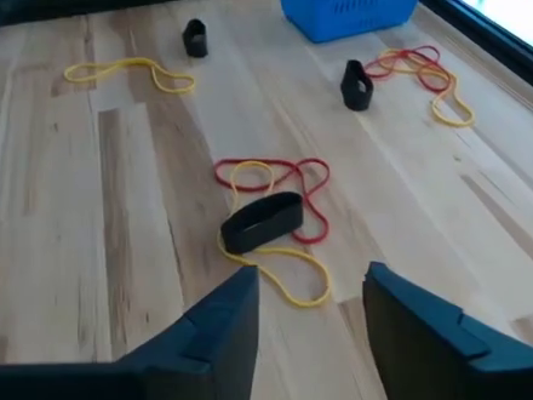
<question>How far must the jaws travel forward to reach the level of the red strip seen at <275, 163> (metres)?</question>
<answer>0.214 m</answer>
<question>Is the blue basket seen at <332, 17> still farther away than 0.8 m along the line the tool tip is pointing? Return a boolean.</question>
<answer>False</answer>
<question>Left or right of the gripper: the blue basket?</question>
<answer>Right</answer>
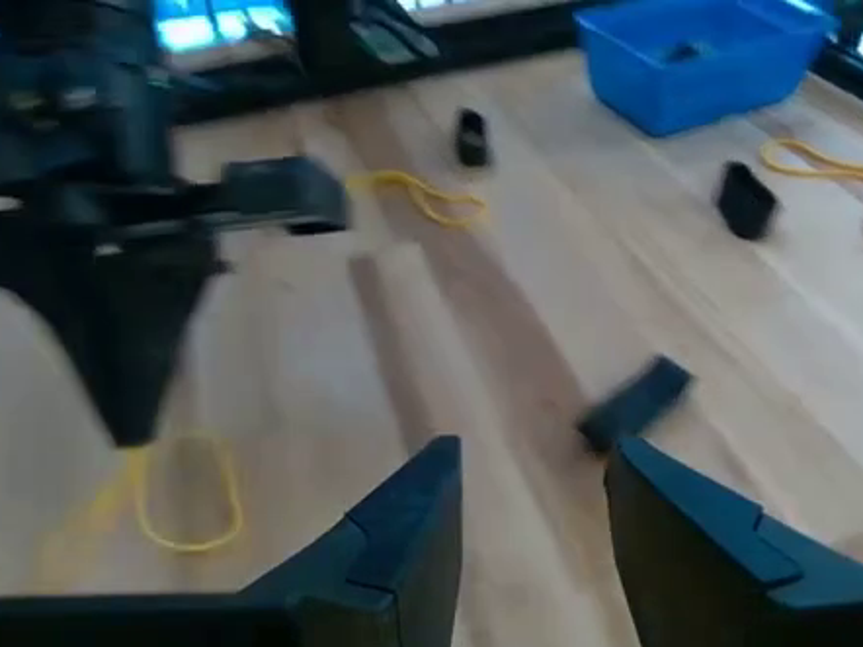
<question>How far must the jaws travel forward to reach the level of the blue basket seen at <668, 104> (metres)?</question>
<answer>0.366 m</answer>
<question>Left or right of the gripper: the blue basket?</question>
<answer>Right</answer>
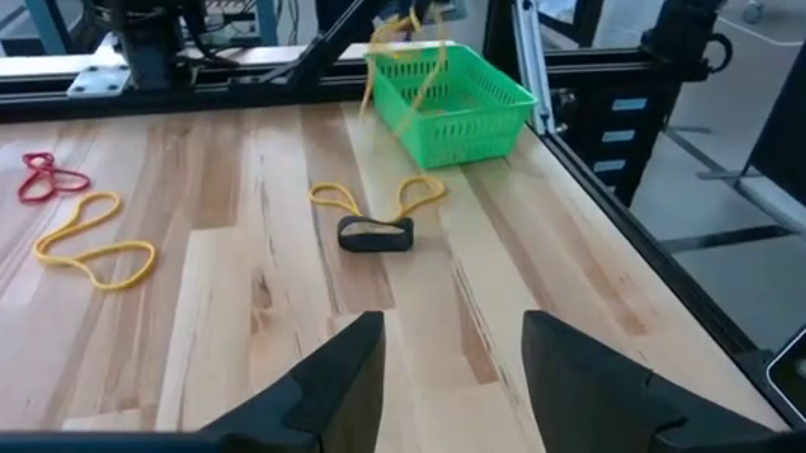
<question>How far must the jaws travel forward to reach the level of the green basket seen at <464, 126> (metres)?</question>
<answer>0.319 m</answer>
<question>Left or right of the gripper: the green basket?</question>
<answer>Right</answer>
